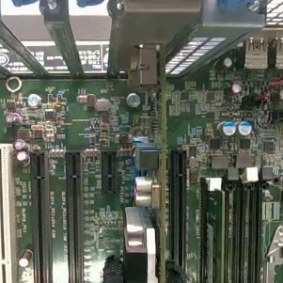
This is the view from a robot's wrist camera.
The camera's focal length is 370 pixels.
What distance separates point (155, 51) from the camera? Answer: 14.5 cm.
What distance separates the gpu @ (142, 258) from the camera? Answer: 13.4 cm.
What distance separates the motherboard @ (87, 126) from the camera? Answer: 22.0 cm.
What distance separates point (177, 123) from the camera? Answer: 22.5 cm.
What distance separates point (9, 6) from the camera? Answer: 10.9 cm.
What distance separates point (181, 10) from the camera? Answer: 11.4 cm.
